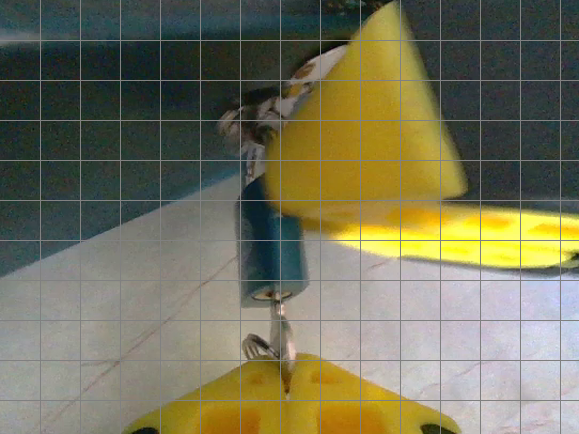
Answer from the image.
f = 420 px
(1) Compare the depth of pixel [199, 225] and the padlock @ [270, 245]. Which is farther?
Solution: pixel [199, 225]
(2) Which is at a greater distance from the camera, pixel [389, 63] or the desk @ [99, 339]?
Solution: desk @ [99, 339]
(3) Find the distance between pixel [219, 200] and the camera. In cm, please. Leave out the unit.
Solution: 13.9
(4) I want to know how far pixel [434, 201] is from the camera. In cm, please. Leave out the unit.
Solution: 6.1
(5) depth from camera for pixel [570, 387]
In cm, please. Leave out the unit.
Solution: 23.4
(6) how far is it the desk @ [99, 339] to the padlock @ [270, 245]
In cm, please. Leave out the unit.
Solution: 4.8
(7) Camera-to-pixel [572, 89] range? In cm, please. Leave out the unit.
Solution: 5.6
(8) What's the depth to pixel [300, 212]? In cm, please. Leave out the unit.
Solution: 7.9
